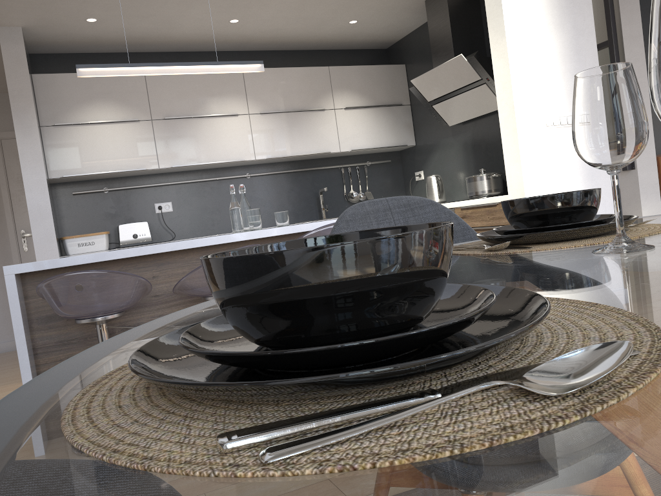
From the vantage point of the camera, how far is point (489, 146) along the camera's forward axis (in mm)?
4667

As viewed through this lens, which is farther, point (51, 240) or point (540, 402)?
point (51, 240)

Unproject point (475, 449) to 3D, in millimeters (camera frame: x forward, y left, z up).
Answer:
(204, -52, -72)

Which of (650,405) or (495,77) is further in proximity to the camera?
(495,77)

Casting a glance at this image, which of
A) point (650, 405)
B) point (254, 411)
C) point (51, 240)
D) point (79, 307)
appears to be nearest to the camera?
point (650, 405)

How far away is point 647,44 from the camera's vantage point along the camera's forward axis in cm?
604

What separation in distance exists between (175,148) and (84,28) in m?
1.09

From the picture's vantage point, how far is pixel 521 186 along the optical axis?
3.55 metres

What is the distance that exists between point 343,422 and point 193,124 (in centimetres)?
483

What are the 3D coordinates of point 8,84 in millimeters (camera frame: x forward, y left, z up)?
(4019, 2264, 1149)

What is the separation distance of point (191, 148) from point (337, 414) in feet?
15.7

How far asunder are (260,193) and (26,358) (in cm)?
313

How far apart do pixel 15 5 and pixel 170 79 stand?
1.26 m

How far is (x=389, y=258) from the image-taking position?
0.97 ft

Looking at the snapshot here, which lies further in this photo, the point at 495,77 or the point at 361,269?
the point at 495,77

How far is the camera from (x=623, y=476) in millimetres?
172

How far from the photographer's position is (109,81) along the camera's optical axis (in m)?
4.54

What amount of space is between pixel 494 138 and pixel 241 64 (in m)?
2.28

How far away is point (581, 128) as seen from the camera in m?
0.68

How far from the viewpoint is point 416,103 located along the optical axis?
555 cm

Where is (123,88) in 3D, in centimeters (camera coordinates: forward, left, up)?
(458, 166, 128)

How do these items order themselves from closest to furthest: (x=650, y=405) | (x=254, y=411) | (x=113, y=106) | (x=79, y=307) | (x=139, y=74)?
(x=650, y=405), (x=254, y=411), (x=79, y=307), (x=139, y=74), (x=113, y=106)

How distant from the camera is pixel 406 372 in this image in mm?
248
